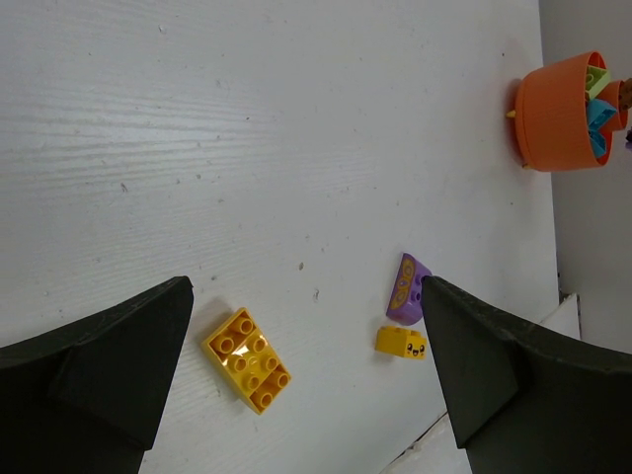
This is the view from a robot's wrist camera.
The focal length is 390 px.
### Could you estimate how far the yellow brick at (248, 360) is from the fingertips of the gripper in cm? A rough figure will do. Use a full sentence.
The distance from the fingertips to the yellow brick at (248, 360) is 11 cm.

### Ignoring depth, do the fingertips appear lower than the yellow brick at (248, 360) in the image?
No.

